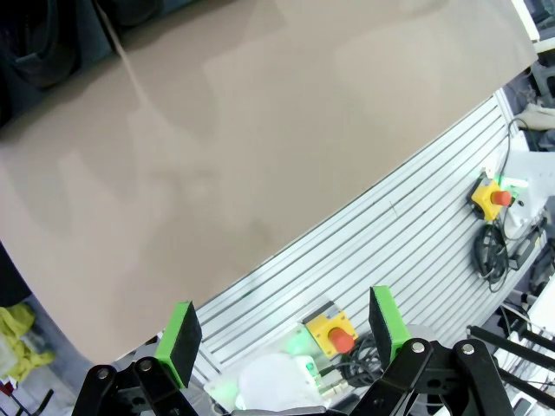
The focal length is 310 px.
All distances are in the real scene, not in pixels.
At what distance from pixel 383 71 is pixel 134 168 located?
39.5 centimetres

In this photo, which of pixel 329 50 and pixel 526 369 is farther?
pixel 526 369

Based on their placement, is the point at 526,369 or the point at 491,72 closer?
the point at 491,72

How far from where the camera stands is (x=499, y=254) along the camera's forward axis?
27.69 inches

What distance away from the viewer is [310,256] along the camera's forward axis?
595 millimetres

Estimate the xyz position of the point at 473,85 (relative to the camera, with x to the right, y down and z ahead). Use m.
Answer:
(0.374, -0.249, 0.500)

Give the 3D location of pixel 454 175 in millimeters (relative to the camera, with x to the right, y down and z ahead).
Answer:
(411, -89, 668)

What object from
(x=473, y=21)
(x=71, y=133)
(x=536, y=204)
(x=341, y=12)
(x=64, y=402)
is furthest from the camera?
(x=64, y=402)

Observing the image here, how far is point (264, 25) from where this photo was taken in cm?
39.3

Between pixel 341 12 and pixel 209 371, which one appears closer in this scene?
pixel 341 12

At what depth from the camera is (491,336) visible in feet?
1.698

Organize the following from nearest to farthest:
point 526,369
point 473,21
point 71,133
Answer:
1. point 71,133
2. point 473,21
3. point 526,369

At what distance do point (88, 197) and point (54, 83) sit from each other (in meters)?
0.156

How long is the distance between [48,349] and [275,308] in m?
1.277

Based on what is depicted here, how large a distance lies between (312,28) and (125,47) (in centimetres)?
27.0

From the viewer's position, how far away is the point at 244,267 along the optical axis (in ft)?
1.383

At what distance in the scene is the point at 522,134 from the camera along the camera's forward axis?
721mm

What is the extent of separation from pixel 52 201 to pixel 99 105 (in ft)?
0.471

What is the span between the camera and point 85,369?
119.4 cm

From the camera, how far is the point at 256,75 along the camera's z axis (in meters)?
0.399

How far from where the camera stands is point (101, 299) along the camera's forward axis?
0.374 meters

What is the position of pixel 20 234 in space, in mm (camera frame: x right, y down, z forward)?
(-368, 30, 333)

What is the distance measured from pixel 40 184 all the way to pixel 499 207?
2.976 feet
